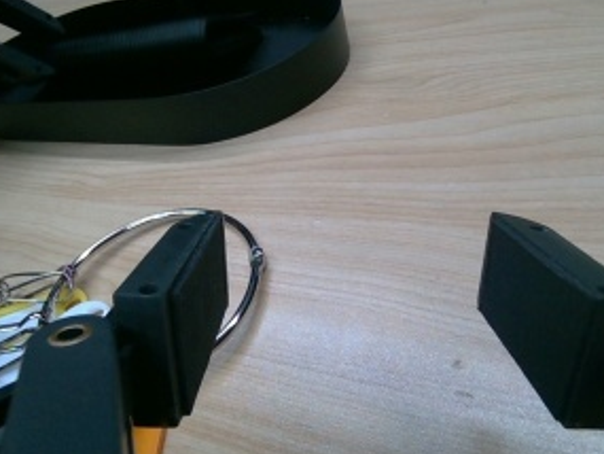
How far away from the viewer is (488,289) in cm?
9.6

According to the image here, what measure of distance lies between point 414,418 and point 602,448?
1.75 inches

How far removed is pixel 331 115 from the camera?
0.786ft

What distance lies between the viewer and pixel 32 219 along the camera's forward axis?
239 millimetres

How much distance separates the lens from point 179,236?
0.295 feet

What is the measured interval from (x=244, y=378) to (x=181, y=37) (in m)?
0.225

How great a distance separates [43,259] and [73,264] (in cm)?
3.2

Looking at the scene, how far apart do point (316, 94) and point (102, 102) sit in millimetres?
115

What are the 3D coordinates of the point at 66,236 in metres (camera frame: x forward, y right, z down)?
(0.221, -0.111, 0.005)

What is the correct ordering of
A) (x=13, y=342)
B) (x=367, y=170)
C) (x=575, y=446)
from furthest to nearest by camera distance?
(x=367, y=170), (x=13, y=342), (x=575, y=446)

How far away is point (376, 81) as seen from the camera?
25.3 centimetres

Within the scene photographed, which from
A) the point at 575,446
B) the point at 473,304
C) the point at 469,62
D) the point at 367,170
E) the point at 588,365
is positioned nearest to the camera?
the point at 588,365

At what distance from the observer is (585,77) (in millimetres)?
210

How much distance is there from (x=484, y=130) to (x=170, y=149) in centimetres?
16.2

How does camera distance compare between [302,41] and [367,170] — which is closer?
[367,170]

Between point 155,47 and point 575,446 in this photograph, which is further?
point 155,47

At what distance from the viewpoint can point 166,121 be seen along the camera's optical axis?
245mm

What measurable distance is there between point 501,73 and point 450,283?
0.135 metres

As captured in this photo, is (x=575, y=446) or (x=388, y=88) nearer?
(x=575, y=446)

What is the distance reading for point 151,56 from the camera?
29.8cm

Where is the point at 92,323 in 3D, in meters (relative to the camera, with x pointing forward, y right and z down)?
(0.069, -0.031, 0.014)

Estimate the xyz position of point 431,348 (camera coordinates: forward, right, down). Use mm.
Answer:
(135, 38, 36)

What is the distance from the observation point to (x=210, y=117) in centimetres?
23.8
